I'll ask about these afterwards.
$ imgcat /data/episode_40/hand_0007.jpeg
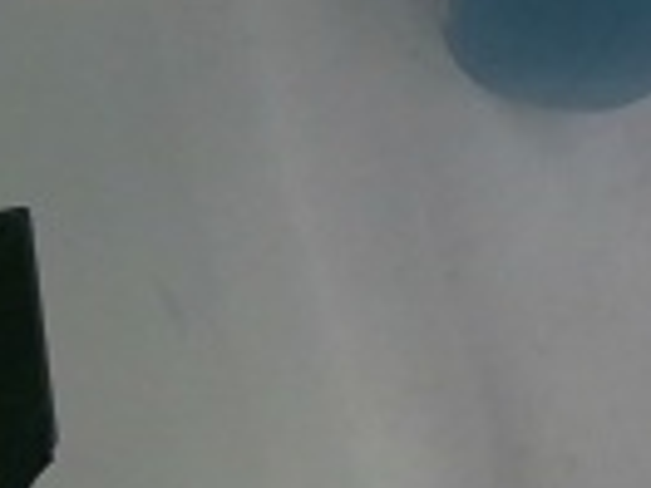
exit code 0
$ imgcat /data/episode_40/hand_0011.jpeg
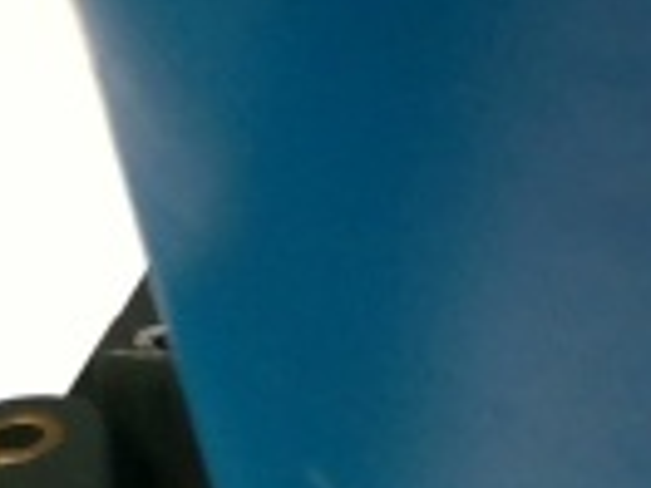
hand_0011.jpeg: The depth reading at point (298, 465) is 64 mm.
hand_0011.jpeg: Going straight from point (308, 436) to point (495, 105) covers 26 mm.
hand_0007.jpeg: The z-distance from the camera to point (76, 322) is 210 mm.
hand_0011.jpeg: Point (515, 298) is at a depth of 49 mm.
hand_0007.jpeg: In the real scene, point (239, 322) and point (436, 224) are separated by 42 mm, point to point.
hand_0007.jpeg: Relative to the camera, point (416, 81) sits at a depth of 201 mm.
